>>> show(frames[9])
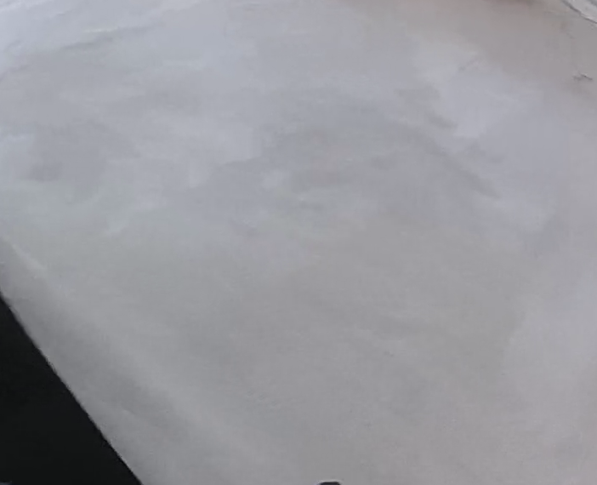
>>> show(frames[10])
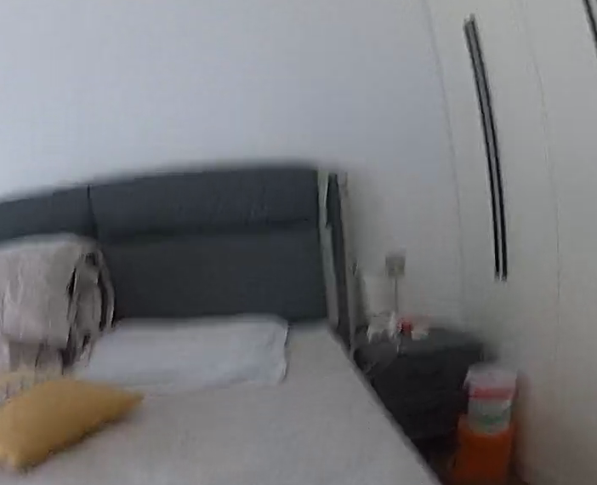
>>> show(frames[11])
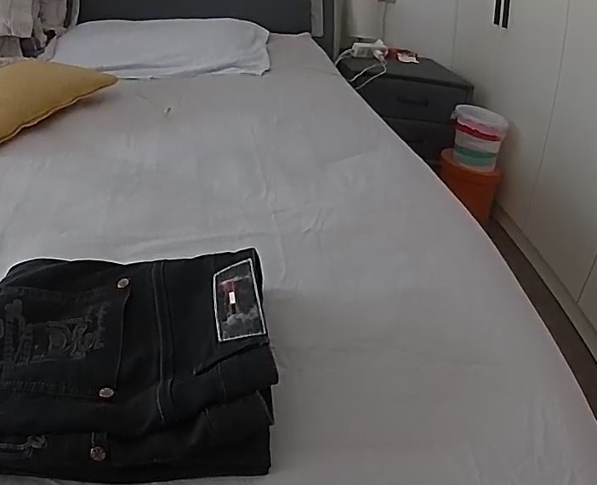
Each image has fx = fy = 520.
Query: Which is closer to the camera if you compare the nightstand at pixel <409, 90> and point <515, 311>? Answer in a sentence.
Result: Between the nightstand at pixel <409, 90> and point <515, 311>, the lens is nearest to point <515, 311>.
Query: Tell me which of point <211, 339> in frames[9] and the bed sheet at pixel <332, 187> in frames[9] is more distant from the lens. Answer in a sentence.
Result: Between point <211, 339> in frames[9] and the bed sheet at pixel <332, 187> in frames[9], the greater distance from the camera belongs to the bed sheet at pixel <332, 187> in frames[9].
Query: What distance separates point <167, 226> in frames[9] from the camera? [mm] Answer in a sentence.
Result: Measured from the camera, point <167, 226> in frames[9] is 198 mm away.
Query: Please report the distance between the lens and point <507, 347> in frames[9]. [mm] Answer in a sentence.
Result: From the lens, point <507, 347> in frames[9] is about 209 mm away.
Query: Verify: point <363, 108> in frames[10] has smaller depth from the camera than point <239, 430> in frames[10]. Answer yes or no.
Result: no
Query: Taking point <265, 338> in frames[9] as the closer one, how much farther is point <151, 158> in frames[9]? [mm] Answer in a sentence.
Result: Relative to the camera, point <151, 158> in frames[9] is deeper than point <265, 338> in frames[9] by 39 mm.
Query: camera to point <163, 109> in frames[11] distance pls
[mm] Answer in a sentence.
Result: Relative to the camera, point <163, 109> in frames[11] sits at a depth of 1071 mm.
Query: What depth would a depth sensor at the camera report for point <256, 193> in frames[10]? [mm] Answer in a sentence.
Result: The distance between the lens and point <256, 193> in frames[10] is 2156 mm.
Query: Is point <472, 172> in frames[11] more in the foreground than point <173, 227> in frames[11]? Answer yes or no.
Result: no
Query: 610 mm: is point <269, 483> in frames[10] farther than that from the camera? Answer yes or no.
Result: yes
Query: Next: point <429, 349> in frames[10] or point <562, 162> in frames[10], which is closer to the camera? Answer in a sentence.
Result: Between point <429, 349> in frames[10] and point <562, 162> in frames[10], the one that comes first in depth is point <562, 162> in frames[10].
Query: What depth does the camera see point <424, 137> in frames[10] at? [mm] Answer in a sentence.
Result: Relative to the camera, point <424, 137> in frames[10] sits at a depth of 2321 mm.
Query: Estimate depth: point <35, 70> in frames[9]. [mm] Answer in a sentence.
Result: Point <35, 70> in frames[9] lies at roughly 243 mm from the camera.
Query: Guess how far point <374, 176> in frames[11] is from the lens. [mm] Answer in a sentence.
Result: The z-distance from the camera to point <374, 176> in frames[11] is 825 mm.
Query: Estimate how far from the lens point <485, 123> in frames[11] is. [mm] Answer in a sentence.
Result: Relative to the camera, point <485, 123> in frames[11] sits at a depth of 1745 mm.
